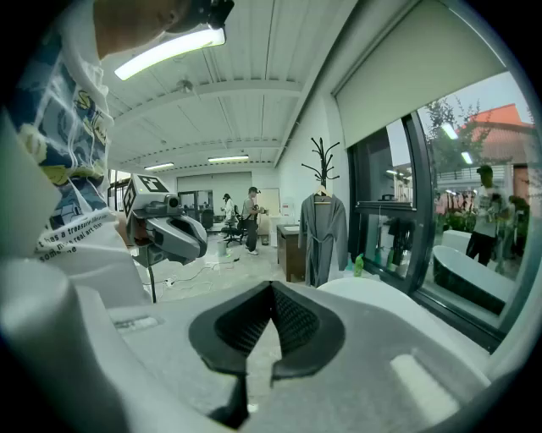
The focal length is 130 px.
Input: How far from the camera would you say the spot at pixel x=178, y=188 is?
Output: Roughly 4.44 m from the viewpoint.
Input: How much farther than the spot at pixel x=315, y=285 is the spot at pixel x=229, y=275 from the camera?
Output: Something like 0.79 m.
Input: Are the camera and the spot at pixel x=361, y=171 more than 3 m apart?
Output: No.
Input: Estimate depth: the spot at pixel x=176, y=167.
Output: 4.26 m from the camera.
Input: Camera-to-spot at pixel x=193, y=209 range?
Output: Estimated at 4.62 m.
